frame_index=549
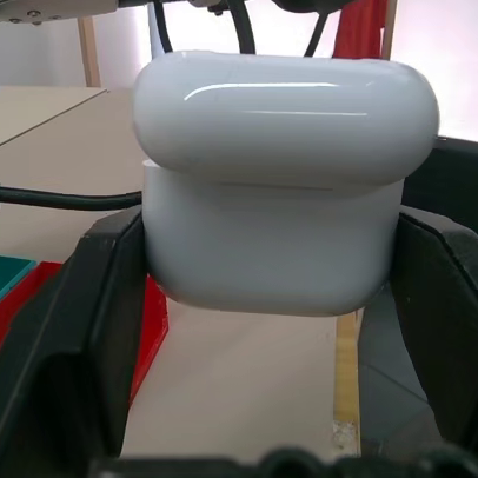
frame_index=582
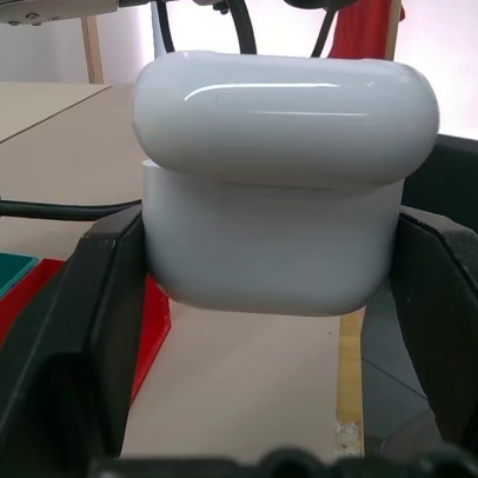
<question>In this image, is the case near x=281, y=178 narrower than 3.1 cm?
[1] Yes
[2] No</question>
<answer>2</answer>
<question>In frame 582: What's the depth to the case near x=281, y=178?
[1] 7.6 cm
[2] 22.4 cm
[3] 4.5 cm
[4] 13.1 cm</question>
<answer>1</answer>
